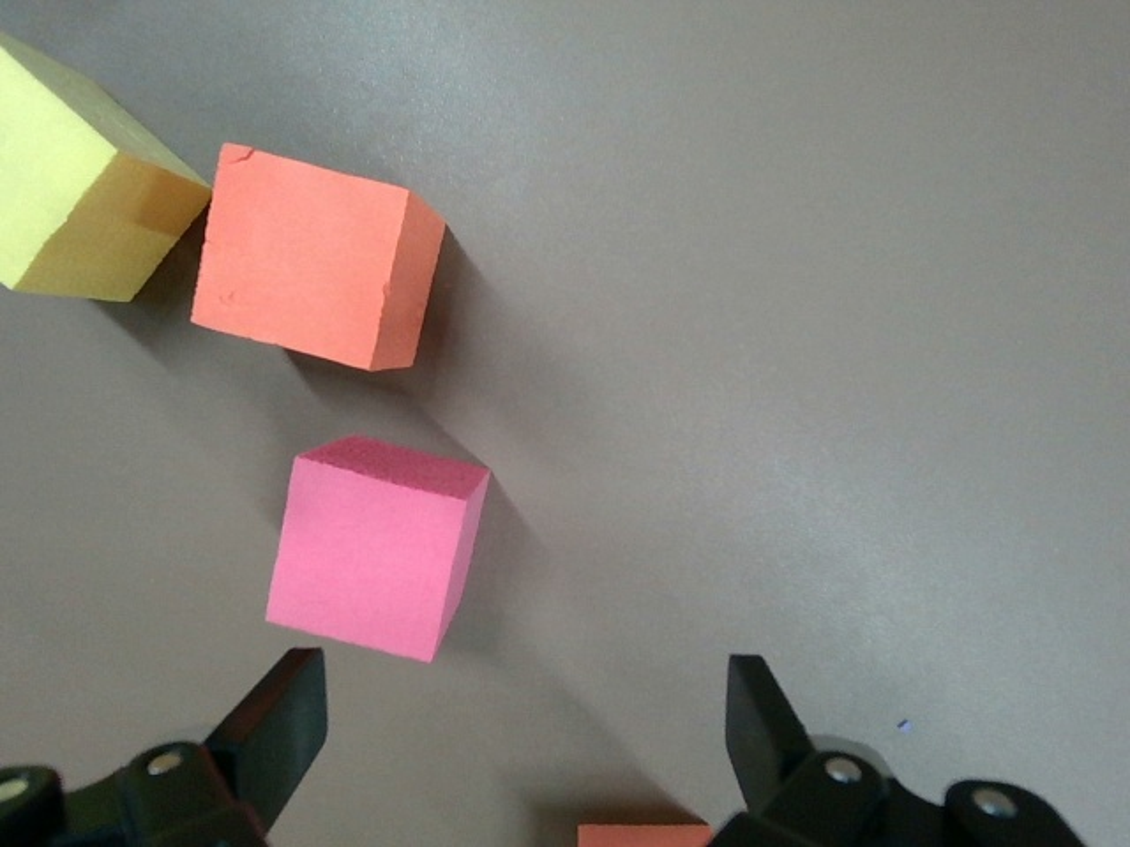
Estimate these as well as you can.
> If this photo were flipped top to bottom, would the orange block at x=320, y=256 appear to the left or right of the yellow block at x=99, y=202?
right
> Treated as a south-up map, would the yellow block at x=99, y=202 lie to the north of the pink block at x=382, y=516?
no
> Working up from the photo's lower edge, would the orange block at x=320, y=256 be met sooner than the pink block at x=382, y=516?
no
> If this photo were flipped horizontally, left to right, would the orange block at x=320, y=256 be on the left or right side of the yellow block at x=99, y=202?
left
